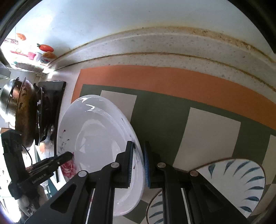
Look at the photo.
Find which of the checked mat @ x=172, y=110 and the black stove @ x=51, y=96 lies farther from the camera.
=> The black stove.
What's the range from the camera to the spot at pixel x=160, y=105 (centimeters)? No need to be exact.
=> 14 centimeters.
What depth would a depth sensor at the camera report for the spot at pixel x=64, y=70 (centimeters)? No need to be exact.
=> 28 centimeters.
which one is more distant the spot at pixel x=190, y=137 or the spot at pixel x=61, y=67
=> The spot at pixel x=61, y=67.
Which sits in front relative to the camera, the spot at pixel x=84, y=93 or the spot at pixel x=127, y=33?
=> The spot at pixel x=127, y=33.
What is the depth value of the spot at pixel x=190, y=90 (centimeters)? No need to be exact.
=> 12 centimeters.
